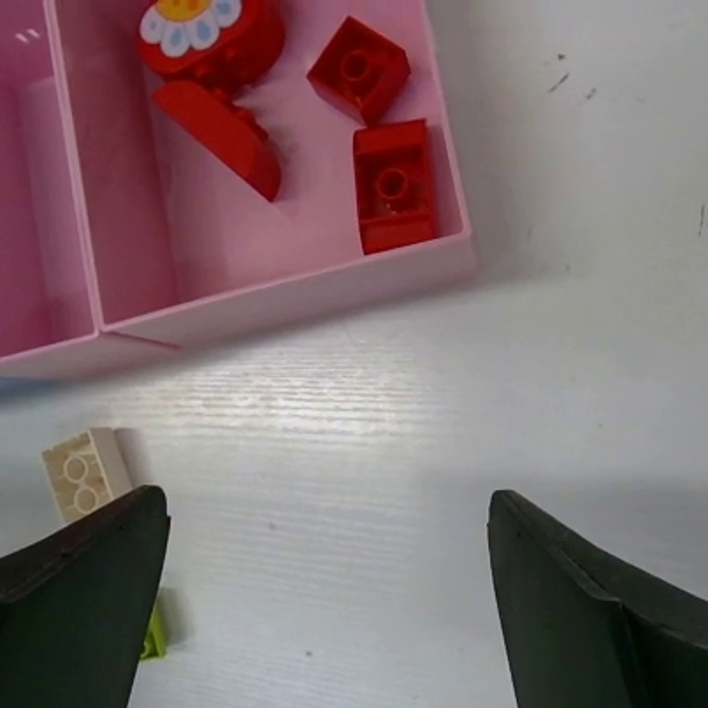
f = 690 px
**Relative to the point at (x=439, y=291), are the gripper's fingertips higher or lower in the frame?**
Lower.

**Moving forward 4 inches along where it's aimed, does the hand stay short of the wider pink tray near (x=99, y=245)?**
Yes.

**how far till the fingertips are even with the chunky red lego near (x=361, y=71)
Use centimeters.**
22.3 centimeters.

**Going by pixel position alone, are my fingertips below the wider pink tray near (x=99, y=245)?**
Yes.

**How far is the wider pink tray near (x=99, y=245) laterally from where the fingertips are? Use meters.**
Left by 0.097 meters.

